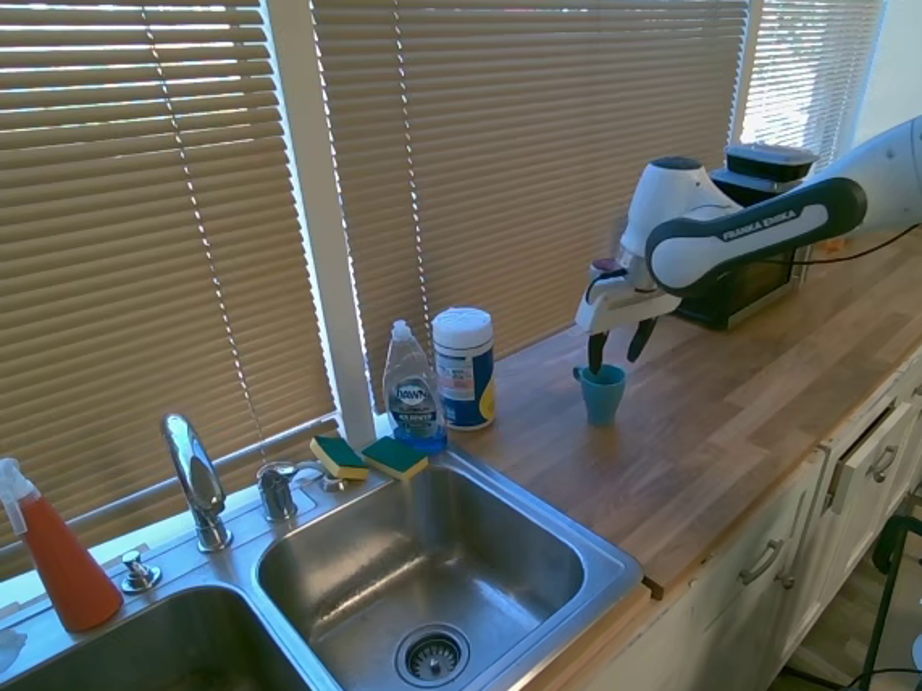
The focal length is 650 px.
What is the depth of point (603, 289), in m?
0.934
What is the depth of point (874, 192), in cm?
67.9
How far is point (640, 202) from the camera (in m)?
0.887
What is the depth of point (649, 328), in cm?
106.5
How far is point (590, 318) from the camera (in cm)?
95.1
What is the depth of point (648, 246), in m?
0.820
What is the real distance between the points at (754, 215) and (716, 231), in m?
0.046
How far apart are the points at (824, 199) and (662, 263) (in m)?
0.191
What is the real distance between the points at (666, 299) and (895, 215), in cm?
38.0
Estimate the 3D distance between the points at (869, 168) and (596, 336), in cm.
43.9
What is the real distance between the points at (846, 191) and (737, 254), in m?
0.128
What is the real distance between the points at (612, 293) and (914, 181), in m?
0.393
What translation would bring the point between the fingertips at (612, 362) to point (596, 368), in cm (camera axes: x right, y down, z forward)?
-3.2, 1.2, -3.8
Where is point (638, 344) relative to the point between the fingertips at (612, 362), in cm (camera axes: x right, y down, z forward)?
4.3, -3.0, -0.4
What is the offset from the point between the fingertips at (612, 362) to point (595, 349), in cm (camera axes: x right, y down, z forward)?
-3.7, -1.8, -5.8
